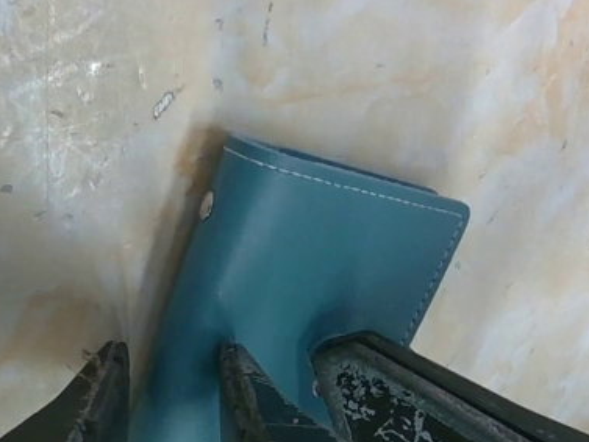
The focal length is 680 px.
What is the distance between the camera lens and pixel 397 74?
0.564 feet

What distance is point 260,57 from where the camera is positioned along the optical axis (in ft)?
0.474

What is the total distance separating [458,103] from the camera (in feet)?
0.622

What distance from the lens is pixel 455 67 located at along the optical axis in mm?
184

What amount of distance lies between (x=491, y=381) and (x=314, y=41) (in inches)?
6.22

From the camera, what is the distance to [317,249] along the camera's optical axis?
0.154 m

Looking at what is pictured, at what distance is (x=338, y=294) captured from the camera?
0.164 metres

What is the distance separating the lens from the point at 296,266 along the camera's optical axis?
152 mm

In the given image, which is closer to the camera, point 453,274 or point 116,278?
point 116,278

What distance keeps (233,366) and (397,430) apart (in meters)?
0.044

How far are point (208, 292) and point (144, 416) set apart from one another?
3.5 cm

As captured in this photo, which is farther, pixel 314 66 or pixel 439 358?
pixel 439 358

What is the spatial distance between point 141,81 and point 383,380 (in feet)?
0.266

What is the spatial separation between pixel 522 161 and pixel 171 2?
130mm

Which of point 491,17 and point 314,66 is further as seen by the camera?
point 491,17

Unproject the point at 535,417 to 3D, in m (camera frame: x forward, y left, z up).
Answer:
(0.150, -0.050, -0.042)

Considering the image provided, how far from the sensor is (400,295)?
0.178 m

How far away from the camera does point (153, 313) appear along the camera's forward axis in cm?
15.0

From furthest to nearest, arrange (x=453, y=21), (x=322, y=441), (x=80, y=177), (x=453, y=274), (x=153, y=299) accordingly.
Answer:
(x=453, y=274) > (x=453, y=21) > (x=153, y=299) > (x=80, y=177) > (x=322, y=441)

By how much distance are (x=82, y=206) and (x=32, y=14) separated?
0.037 m

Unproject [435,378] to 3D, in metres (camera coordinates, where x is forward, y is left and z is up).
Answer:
(0.151, -0.030, -0.034)

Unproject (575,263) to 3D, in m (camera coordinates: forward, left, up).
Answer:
(0.262, -0.099, -0.016)

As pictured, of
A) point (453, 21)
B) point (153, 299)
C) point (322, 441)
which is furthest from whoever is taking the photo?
point (453, 21)
